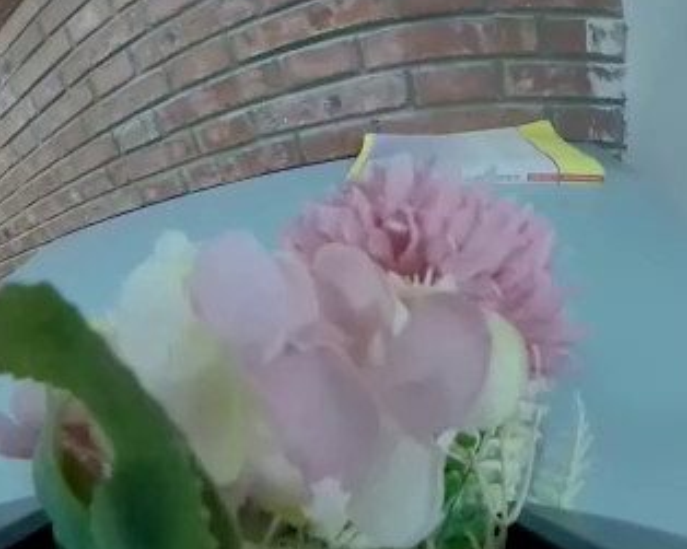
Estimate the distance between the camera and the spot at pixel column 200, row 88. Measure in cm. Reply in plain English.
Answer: Approximately 49.7 centimetres.
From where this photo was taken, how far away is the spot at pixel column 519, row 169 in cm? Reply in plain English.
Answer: 31.9 centimetres.
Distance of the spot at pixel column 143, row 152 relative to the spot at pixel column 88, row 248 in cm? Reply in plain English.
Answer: About 21.6 centimetres.
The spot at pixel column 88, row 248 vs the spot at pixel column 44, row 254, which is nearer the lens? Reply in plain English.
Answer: Going with the spot at pixel column 88, row 248.
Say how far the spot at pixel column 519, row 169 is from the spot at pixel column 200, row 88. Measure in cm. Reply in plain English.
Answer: 48.0 centimetres
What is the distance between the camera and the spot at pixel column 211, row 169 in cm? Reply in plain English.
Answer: Roughly 57.5 centimetres from the viewpoint.
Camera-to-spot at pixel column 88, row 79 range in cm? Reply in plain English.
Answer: About 49.7 centimetres.
